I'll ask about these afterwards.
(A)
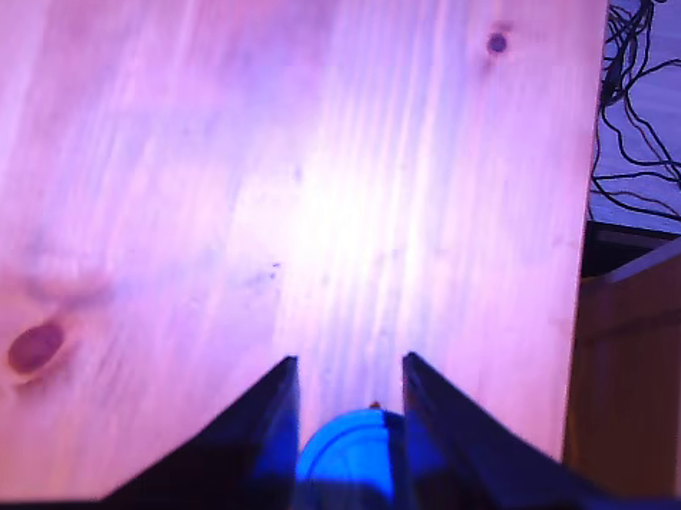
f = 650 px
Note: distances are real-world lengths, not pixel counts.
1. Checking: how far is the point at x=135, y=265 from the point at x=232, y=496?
Looks like 16.8 cm.
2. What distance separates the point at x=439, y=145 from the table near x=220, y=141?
That's roughly 8.5 cm.
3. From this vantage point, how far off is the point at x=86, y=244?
Maybe 23.8 cm.
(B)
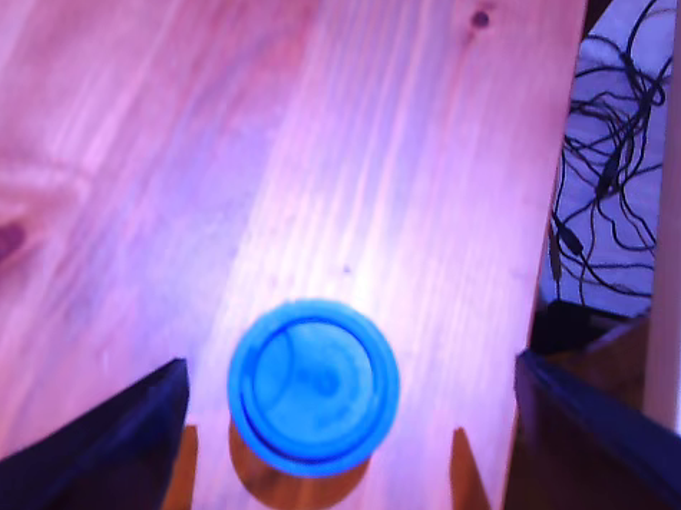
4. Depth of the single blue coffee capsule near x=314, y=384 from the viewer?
It's 13.7 cm away.
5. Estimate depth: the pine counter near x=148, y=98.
About 19.5 cm.
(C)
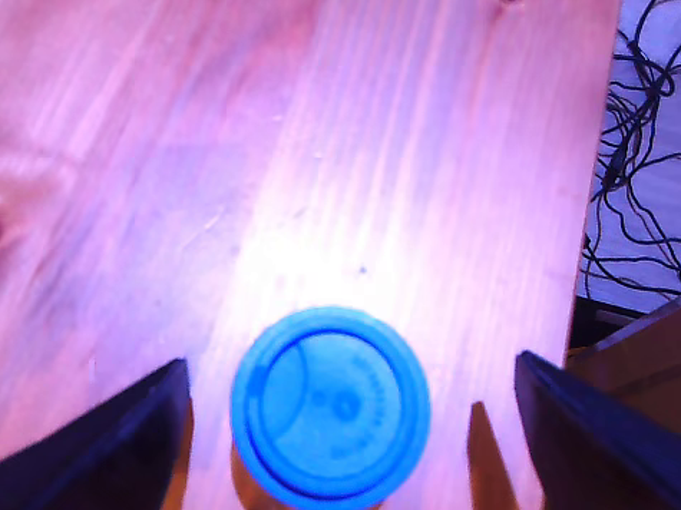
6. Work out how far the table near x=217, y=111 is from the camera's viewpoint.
Maybe 17.4 cm.
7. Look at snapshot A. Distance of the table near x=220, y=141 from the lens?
That's 24.7 cm.
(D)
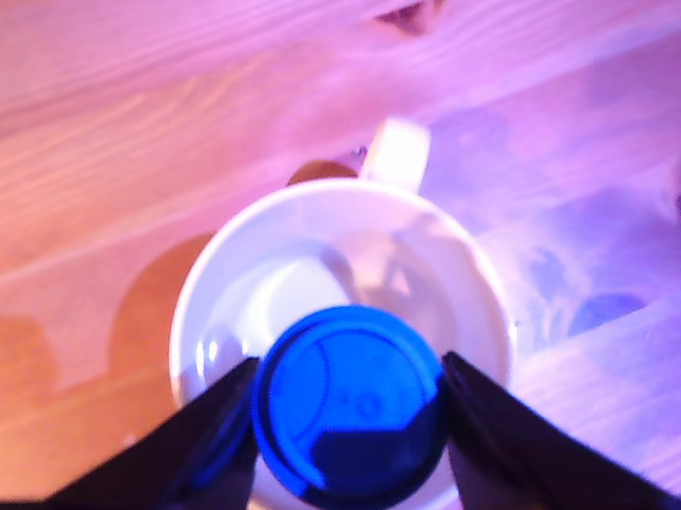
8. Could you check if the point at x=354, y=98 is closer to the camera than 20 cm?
nope
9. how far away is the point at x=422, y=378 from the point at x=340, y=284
It's about 10.9 cm.
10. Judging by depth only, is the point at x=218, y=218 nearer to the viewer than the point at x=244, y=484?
nope
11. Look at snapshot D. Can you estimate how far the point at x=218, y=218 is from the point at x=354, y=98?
Just about 6.8 cm.
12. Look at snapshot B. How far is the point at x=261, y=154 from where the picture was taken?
Maybe 19.4 cm.
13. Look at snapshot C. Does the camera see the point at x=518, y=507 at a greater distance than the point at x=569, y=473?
yep
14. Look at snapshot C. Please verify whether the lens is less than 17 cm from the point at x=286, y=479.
yep
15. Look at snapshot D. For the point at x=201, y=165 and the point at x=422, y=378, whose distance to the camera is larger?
The point at x=201, y=165 sits farther back.
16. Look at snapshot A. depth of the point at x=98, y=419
Maybe 23.7 cm.
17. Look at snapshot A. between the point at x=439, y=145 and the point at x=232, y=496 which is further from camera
My answer is the point at x=439, y=145.
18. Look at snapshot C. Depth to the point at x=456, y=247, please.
Close to 17.1 cm.
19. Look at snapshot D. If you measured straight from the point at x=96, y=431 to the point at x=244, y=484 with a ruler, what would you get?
Looks like 11.8 cm.
